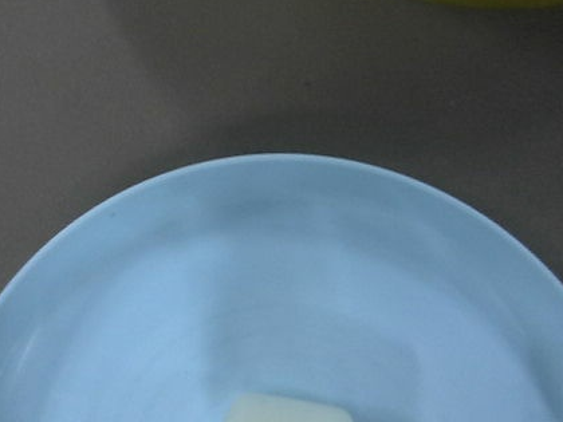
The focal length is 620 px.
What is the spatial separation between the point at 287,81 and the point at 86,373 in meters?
0.104

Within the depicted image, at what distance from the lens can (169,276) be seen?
0.587 feet

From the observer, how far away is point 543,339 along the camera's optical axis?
171 mm

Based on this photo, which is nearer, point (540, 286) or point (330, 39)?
point (540, 286)

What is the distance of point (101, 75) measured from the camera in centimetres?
18.6

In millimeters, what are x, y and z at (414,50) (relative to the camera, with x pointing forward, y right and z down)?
(186, 40, -48)

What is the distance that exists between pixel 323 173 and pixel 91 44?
83 millimetres

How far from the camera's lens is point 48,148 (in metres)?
0.186

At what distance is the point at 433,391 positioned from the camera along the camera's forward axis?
0.180m

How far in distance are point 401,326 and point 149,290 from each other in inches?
2.85

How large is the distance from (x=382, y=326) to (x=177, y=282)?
0.060 metres

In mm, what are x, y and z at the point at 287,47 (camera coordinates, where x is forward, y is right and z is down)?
(186, 2, -49)

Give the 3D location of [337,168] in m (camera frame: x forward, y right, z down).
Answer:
(0.166, 0.015, -0.011)

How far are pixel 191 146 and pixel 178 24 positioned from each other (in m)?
0.038

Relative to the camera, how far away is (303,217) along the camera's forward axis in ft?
0.580

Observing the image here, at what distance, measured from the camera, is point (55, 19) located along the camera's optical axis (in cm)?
18.6

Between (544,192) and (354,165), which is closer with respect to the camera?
(354,165)

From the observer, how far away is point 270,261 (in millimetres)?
180

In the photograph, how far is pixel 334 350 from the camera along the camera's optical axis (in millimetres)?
181

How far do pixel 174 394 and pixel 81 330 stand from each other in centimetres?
3.3
